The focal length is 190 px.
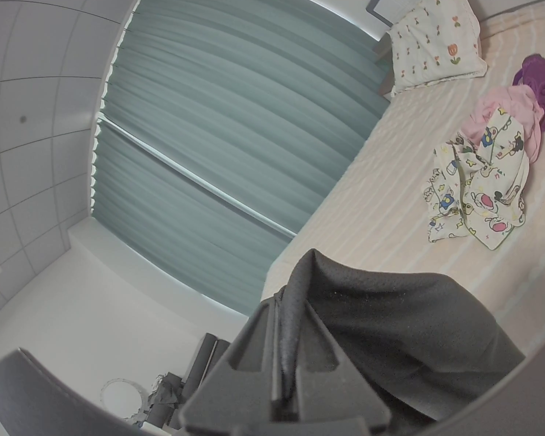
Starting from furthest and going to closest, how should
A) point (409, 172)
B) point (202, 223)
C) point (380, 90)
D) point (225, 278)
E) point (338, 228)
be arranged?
point (225, 278)
point (202, 223)
point (380, 90)
point (338, 228)
point (409, 172)

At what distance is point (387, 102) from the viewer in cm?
117.8

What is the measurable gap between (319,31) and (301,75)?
0.397 meters

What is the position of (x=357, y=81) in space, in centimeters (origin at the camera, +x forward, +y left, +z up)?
(114.6, -65.2, 102.9)

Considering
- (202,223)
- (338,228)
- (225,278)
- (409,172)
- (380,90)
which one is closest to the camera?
(409,172)

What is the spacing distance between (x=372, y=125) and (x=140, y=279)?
311.1 cm

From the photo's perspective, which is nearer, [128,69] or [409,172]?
[409,172]

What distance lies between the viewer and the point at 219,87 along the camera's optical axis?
4.260 ft

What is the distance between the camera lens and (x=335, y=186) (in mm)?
1197

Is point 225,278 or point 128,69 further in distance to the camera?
point 225,278

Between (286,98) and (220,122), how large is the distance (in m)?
0.579

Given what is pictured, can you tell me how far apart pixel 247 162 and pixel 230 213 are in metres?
0.542

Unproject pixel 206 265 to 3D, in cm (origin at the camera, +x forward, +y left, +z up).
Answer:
(223.5, 80.6, -59.1)

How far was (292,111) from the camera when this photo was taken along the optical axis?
132.8 centimetres

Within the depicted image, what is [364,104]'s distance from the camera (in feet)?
3.996

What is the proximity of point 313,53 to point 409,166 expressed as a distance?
46.90 inches

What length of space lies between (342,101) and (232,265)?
1.980 meters

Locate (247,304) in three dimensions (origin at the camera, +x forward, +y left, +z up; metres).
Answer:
(2.470, 0.334, -1.169)

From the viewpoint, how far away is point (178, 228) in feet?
6.670

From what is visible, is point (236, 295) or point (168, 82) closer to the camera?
point (168, 82)

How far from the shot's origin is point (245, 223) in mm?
1853

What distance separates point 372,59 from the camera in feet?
3.442

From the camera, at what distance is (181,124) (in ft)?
4.870
